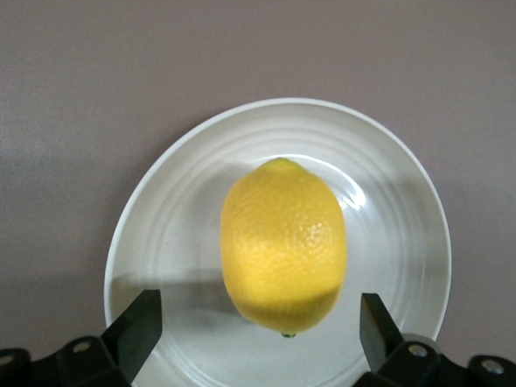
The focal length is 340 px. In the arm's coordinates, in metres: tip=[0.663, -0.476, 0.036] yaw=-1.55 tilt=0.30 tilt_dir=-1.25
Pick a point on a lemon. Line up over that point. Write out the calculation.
Lemon: pixel (282, 233)
Going straight down, the gripper lands at: (261, 308)
Offset right in the image ~ 0.004 m
Offset up in the image ~ 0.040 m
Image right, in the arm's axes = (cos(yaw), sin(yaw)) = (cos(-1.55), sin(-1.55)) = (0.021, -1.000)
Image up, in the arm's axes = (-sin(yaw), cos(yaw)) = (1.000, 0.021)
Move = offset right * image right + offset up * image up = 0.004 * (0.021, -1.000) + 0.040 * (1.000, 0.021) = (0.040, -0.003) m
Target = tip + move = (0.663, -0.476) + (0.040, -0.003) = (0.703, -0.479) m
Length of the move = sqrt(0.040**2 + (-0.003)**2) = 0.040 m
Lined up before moving (within 0.02 m)? 0.040 >= 0.02, so no
